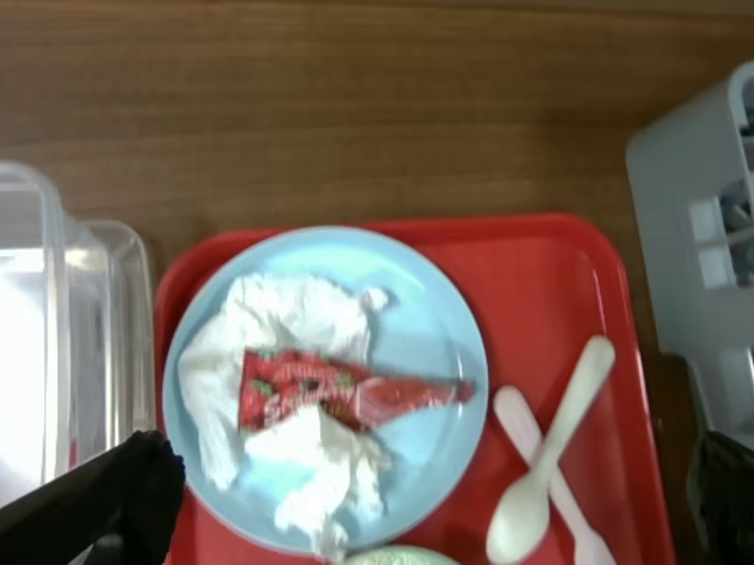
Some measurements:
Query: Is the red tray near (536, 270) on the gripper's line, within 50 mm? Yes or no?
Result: no
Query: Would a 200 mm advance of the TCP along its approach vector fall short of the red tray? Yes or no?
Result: yes
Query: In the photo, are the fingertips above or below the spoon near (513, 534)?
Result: above
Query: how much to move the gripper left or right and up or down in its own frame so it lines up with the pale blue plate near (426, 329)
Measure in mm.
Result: left by 6 mm; down by 110 mm
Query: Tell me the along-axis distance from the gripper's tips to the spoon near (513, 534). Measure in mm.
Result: 136 mm
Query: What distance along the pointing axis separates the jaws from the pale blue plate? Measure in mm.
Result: 217 mm
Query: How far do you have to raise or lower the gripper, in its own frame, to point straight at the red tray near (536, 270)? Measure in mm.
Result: down by 88 mm
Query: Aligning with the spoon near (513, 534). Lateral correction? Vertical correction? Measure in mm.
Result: right by 45 mm; down by 197 mm
